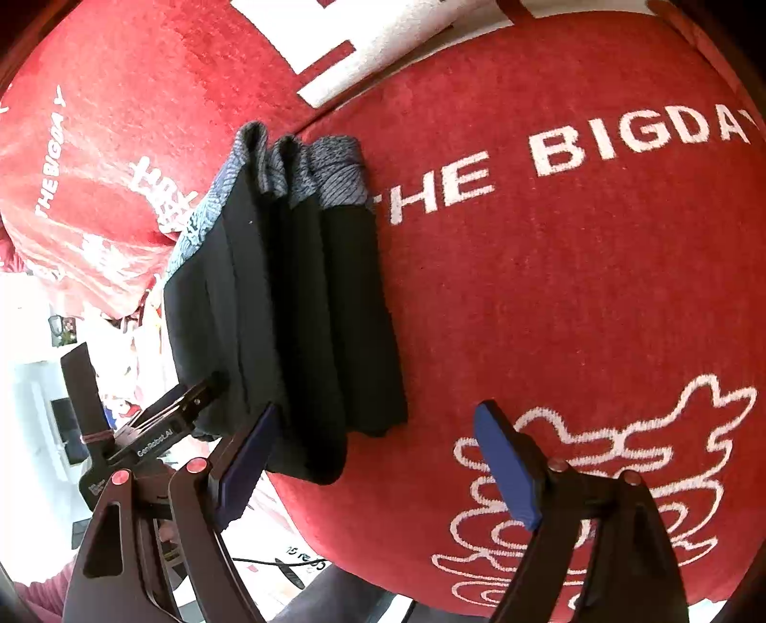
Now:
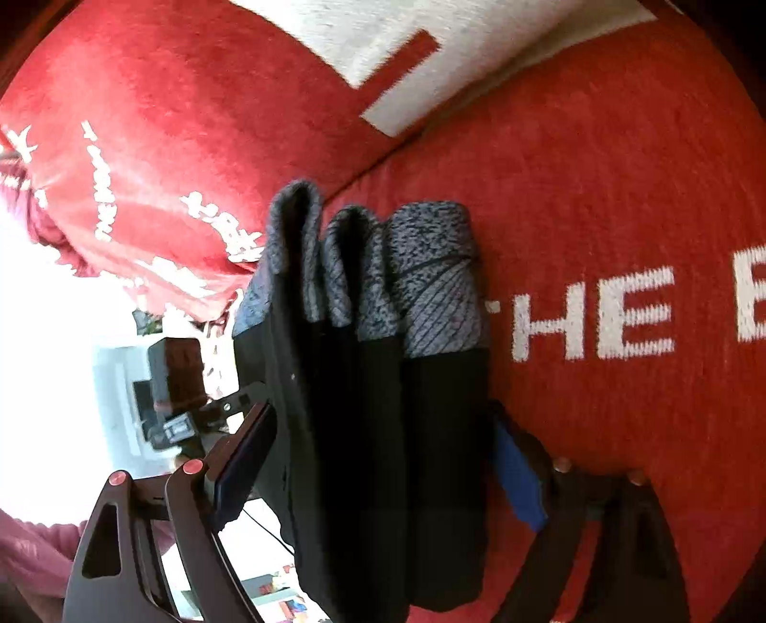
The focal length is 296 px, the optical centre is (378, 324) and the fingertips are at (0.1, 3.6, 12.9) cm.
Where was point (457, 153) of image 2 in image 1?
[358, 118]
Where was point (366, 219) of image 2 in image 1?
[296, 143]
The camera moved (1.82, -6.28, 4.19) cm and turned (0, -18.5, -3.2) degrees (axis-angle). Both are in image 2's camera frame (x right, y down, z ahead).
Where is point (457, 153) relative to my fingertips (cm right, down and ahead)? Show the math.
Same point in image 1: (358, 118)
Lens distortion: too large to triangulate
Estimated depth ≈ 12.6 cm
Right of the camera ≈ 4.0 cm
Down from the camera ≈ -8.6 cm
From the fingertips = (right, down, depth) - fingertips = (4.0, -8.6, 12.6) - (0.1, 3.6, 12.9) = (3.9, -12.2, -0.3) cm
Would the fingertips close on that exact spot? no
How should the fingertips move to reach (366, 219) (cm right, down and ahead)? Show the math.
Same point in image 1: (296, 143)
Lens distortion: too large to triangulate
Estimated depth ≈ 11.2 cm
Right of the camera ≈ -0.5 cm
Down from the camera ≈ -4.2 cm
From the fingertips = (right, down, depth) - fingertips = (-0.5, -4.2, 11.2) - (0.1, 3.6, 12.9) = (-0.6, -7.8, -1.7) cm
Would the fingertips close on that exact spot? no
